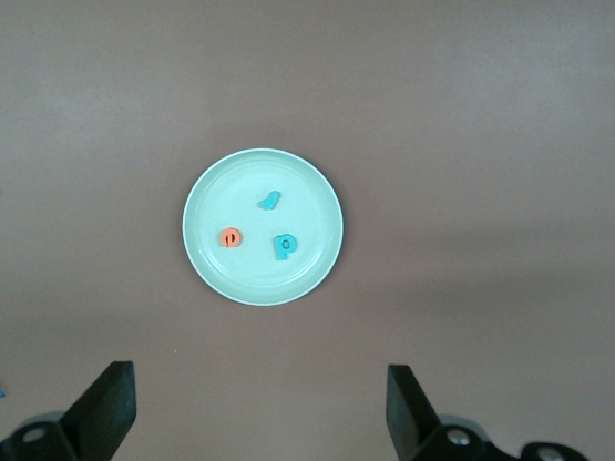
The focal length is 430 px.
Check whether the blue plate seen at (262, 221) measures more than 9 centimetres from side to side.
[A] No
[B] Yes
-> [B] Yes
